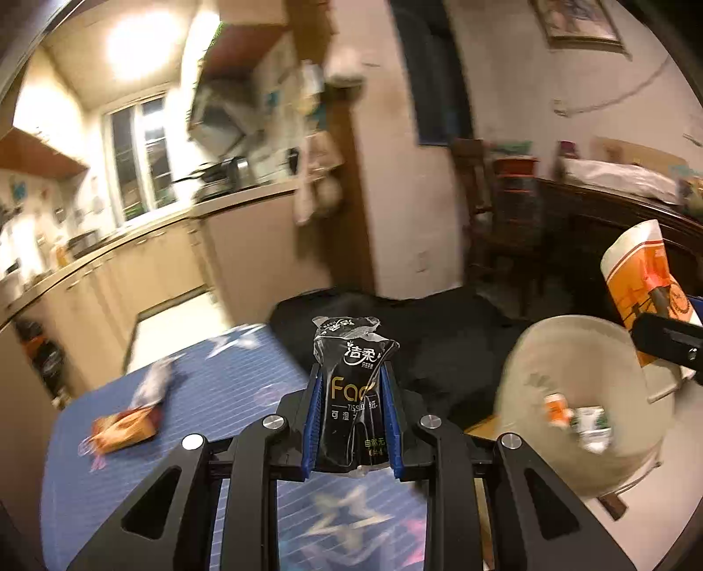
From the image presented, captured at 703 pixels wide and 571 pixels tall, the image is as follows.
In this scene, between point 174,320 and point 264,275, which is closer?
point 264,275

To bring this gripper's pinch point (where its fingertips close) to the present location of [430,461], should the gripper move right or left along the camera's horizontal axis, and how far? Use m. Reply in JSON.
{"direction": "right", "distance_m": 0.023}

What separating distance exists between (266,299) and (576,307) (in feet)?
4.65

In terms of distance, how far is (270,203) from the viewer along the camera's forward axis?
40.61 inches

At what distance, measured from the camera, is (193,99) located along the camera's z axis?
1255mm

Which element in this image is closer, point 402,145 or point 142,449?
point 142,449

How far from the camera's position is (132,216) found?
2044 millimetres

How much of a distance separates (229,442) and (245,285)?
1099mm

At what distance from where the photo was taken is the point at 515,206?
53.84 inches

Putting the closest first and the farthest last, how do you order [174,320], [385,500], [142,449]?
[385,500], [142,449], [174,320]

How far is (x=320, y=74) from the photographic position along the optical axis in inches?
29.38

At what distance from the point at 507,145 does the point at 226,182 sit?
1.67 m

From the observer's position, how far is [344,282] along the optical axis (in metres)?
1.26

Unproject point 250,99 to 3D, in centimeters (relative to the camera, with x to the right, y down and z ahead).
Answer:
(-64.6, -128.6, 129.5)

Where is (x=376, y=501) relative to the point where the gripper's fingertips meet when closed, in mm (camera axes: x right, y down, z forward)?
(24, 158, 71)

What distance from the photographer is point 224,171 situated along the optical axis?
121.9cm

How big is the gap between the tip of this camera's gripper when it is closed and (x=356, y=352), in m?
0.02

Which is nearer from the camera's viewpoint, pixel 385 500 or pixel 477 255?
pixel 385 500

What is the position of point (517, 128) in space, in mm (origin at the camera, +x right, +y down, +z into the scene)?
(1120, -1140, 1282)

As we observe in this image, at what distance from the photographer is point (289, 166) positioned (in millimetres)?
1250

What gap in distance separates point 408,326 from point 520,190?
115.2 centimetres

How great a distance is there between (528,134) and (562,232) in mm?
706

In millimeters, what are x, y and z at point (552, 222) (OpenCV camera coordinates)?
(1189, -447, 1208)

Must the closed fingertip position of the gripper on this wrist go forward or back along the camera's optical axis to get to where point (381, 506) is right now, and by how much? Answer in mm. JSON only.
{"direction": "forward", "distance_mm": 65}

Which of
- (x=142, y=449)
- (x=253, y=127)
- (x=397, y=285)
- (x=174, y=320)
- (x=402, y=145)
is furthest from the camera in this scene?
(x=174, y=320)

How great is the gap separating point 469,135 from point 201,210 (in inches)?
68.97

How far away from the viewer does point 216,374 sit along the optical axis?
16.02 inches
